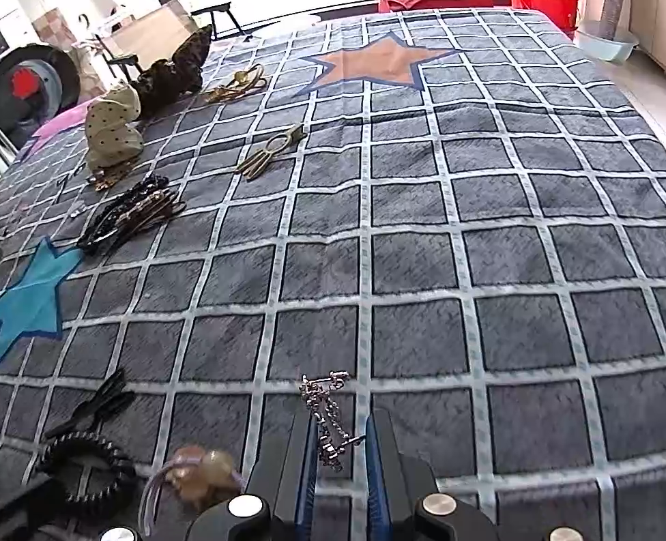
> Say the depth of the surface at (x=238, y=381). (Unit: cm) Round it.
17 centimetres.
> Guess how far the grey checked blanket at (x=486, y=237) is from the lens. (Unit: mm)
189 millimetres.
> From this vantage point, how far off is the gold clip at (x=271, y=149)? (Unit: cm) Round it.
28 centimetres.
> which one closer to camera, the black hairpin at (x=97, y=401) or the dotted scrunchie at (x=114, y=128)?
The black hairpin.
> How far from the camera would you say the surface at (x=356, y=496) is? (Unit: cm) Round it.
13 centimetres.
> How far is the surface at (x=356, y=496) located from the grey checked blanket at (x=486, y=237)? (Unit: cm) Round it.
13 centimetres.
